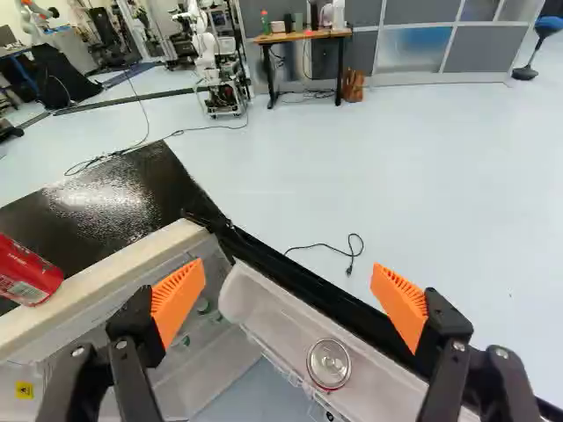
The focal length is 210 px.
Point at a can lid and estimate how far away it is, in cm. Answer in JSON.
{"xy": [329, 365], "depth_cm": 25.7}
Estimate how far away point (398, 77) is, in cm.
278.6
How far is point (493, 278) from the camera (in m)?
1.032
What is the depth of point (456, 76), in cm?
266.8
